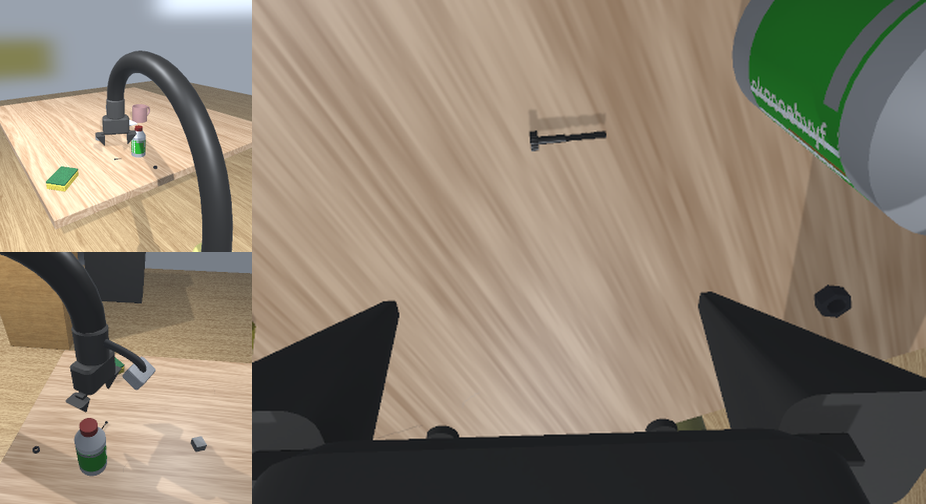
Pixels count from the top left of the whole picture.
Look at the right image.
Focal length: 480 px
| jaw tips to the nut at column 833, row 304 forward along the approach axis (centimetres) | 6.7 |
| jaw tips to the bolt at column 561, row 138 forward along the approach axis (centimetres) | 6.6 |
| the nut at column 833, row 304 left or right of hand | right |
